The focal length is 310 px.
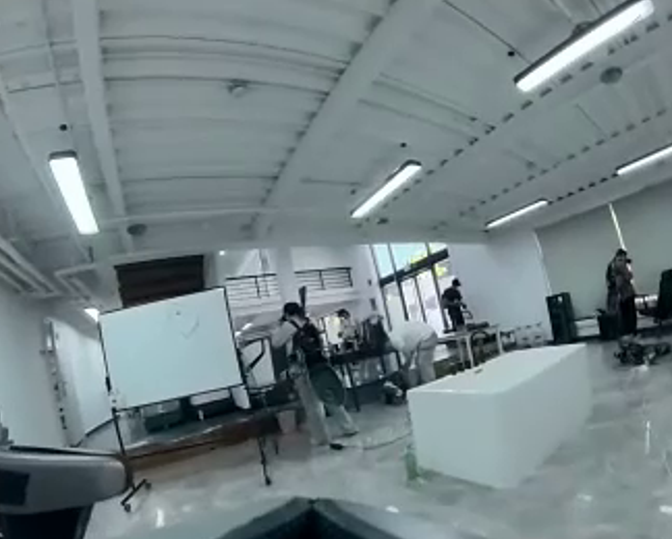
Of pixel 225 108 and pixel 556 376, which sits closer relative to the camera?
pixel 556 376

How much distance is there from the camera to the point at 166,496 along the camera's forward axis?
1946 mm

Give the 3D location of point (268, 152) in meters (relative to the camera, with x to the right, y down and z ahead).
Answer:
(-0.635, -1.154, 3.017)

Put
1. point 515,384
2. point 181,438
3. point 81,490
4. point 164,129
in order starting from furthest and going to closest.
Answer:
point 181,438 → point 164,129 → point 515,384 → point 81,490

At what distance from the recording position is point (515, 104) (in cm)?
294.5

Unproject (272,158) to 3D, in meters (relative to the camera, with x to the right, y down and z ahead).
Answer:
(-0.619, -1.132, 3.140)

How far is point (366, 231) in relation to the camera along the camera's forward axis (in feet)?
15.446

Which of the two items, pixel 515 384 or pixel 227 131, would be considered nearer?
pixel 515 384

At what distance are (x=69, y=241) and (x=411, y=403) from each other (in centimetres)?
402.2

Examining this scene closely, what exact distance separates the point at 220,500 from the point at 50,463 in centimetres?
244.6

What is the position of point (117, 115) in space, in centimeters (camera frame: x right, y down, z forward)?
(-155.0, -121.3, 197.0)

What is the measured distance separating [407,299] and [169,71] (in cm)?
432.2

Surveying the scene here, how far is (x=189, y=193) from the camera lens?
323.3cm

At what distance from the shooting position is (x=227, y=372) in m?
2.475

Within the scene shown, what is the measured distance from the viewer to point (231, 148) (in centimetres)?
280.4

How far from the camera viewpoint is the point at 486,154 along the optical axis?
355.8 cm

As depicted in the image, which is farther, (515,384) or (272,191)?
(272,191)

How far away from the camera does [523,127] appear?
119.84 inches

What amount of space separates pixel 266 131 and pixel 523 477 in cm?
323.2

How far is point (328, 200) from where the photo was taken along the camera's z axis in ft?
13.888

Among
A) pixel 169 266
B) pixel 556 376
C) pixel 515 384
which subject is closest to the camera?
pixel 515 384

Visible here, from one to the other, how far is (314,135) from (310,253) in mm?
2529

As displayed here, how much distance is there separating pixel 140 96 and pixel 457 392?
2851 mm
